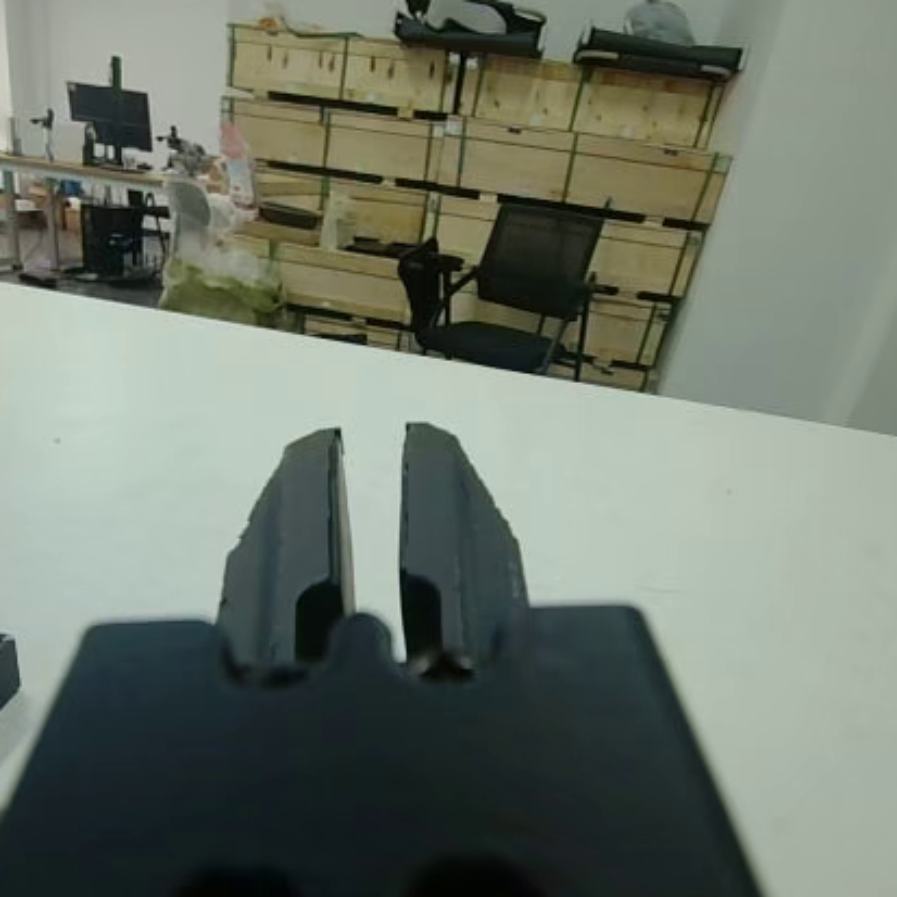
For someone behind the camera facing the same way, is the monitor at (111, 109) on their right-hand side?
no
If this photo were rotated 180 degrees, would the monitor at (111, 109) end up right of centre?
yes
